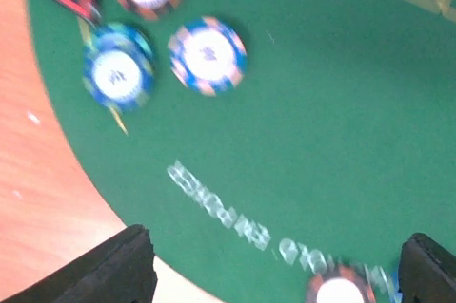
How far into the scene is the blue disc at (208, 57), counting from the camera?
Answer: 21.4 centimeters from the camera.
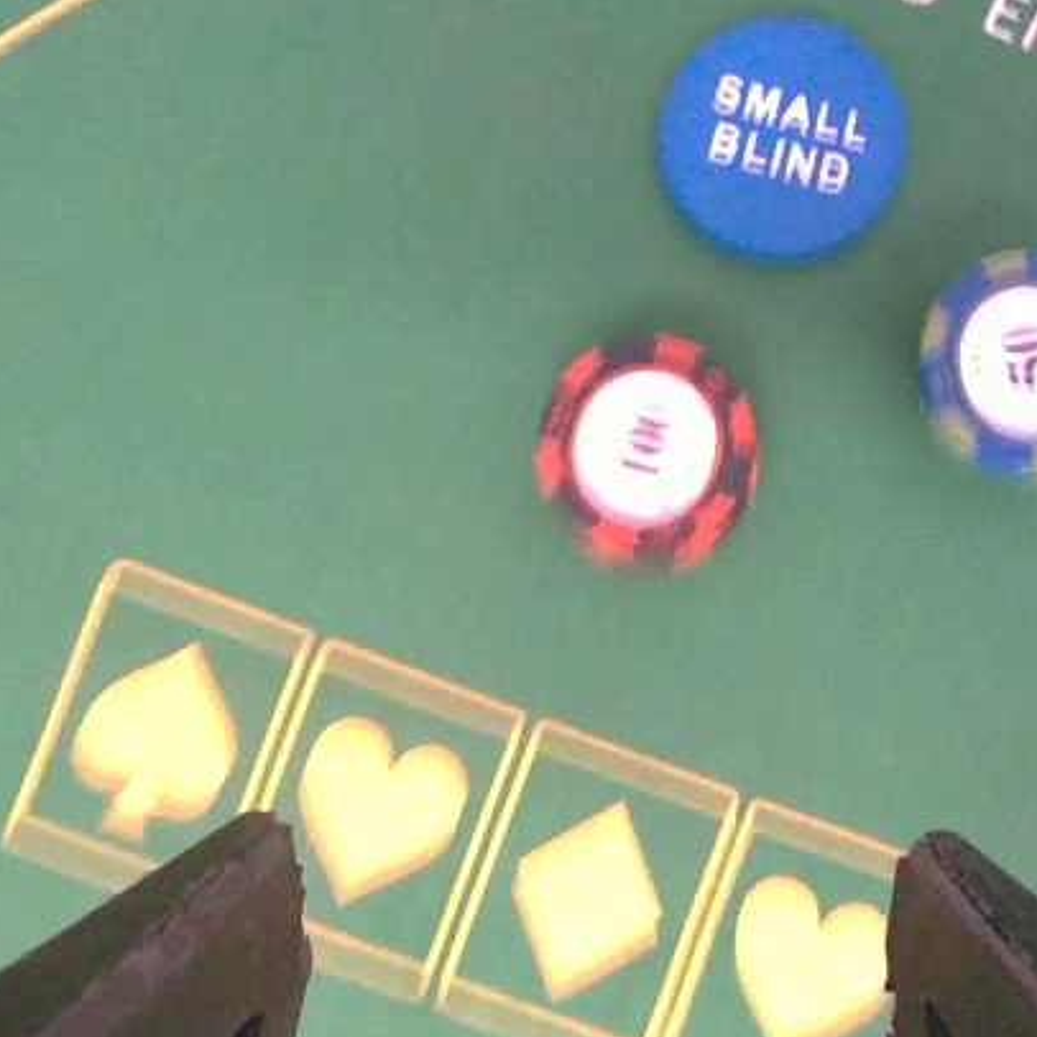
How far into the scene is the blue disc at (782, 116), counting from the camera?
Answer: 19.5 centimeters from the camera.
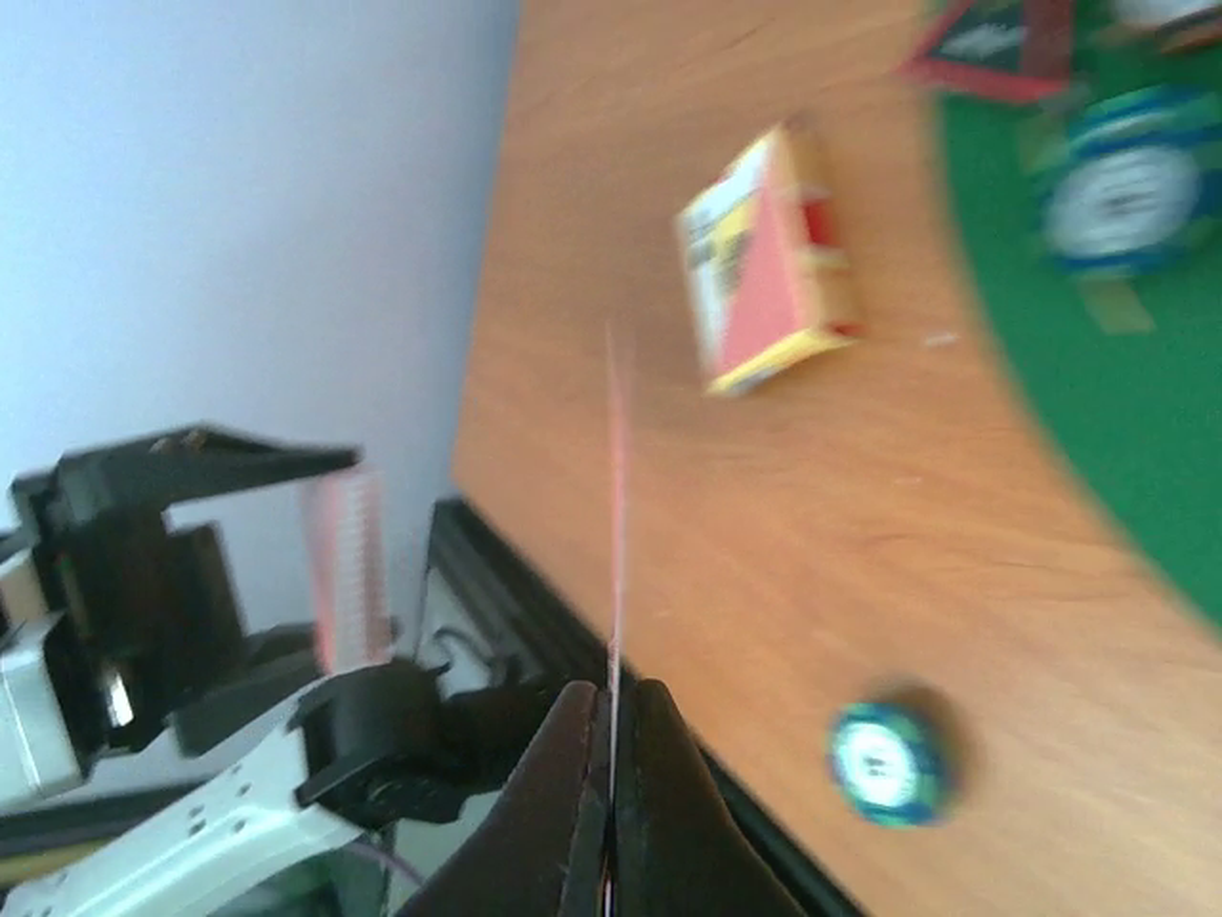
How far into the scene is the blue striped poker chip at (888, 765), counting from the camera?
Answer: 24.3 centimeters from the camera.
